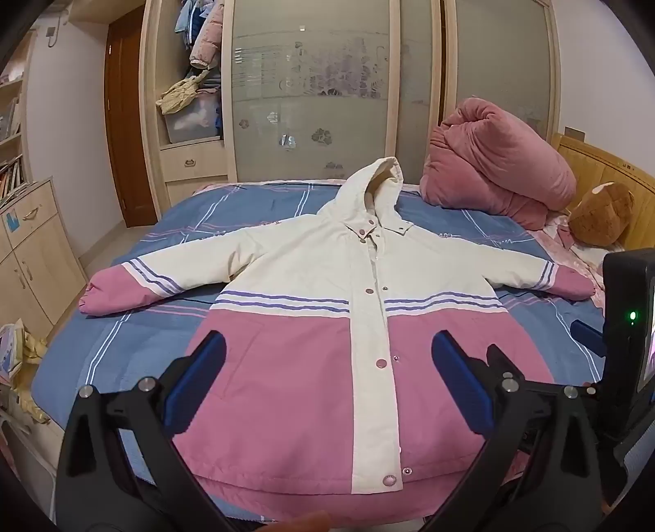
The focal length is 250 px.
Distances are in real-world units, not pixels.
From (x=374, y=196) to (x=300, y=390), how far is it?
26.35 inches

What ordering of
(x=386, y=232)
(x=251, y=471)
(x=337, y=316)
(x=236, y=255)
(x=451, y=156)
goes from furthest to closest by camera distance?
(x=451, y=156) > (x=386, y=232) > (x=236, y=255) > (x=337, y=316) > (x=251, y=471)

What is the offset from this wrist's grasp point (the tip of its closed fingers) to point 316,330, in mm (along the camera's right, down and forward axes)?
(-14, 68, 233)

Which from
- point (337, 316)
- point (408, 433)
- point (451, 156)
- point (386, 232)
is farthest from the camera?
point (451, 156)

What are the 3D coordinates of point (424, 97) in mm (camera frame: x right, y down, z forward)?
(481, -800, 979)

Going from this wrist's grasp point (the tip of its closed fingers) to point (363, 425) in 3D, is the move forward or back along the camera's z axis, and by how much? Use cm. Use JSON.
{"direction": "forward", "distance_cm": 11.5}

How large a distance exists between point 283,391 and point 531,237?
92.0 cm

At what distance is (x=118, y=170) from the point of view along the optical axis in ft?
4.732

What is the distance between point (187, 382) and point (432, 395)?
303mm

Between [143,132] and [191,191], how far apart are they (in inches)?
18.10

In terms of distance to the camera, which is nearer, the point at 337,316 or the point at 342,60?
the point at 337,316

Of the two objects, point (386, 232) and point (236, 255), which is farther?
point (386, 232)

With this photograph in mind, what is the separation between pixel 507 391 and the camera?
58 millimetres

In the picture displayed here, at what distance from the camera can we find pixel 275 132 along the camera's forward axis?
41.37 inches

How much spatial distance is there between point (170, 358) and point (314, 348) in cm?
21.8

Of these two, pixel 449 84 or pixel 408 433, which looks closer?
pixel 408 433

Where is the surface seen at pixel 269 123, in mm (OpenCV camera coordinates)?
(-266, -635, 1025)

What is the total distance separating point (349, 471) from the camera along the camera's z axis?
199 millimetres

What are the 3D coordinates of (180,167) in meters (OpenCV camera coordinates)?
(-0.804, -0.515, 1.150)

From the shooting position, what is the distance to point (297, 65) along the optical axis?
2.861ft

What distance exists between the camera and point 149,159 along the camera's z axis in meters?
1.029

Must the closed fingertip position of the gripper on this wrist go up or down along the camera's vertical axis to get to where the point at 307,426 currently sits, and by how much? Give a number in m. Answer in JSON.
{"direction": "down", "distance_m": 0.151}

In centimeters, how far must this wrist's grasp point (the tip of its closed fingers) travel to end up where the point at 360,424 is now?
19.8

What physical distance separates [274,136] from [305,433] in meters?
1.154

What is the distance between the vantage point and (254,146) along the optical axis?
1081 mm

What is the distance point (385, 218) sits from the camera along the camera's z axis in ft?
2.195

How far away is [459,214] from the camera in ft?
2.816
